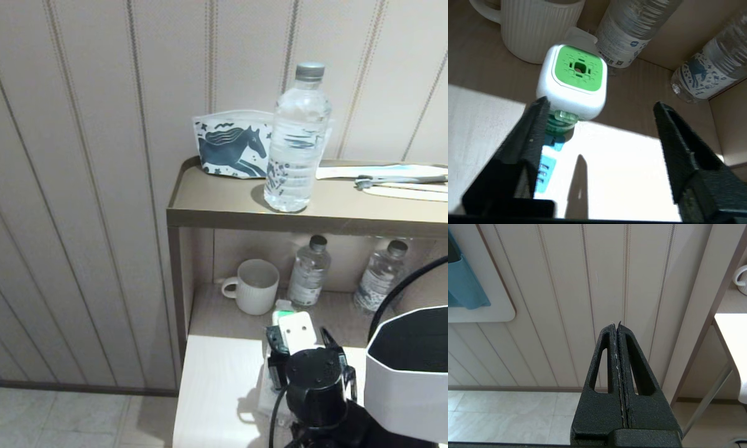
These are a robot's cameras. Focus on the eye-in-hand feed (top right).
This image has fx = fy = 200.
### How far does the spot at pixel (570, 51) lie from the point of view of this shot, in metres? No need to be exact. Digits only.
0.15

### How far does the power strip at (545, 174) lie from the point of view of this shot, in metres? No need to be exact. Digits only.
0.22

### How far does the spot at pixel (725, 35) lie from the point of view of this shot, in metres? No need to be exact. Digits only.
0.28

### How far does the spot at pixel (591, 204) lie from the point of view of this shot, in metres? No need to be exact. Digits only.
0.22

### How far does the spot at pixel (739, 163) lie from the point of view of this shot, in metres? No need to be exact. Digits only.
0.31

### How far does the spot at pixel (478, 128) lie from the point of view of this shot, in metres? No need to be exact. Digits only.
0.20

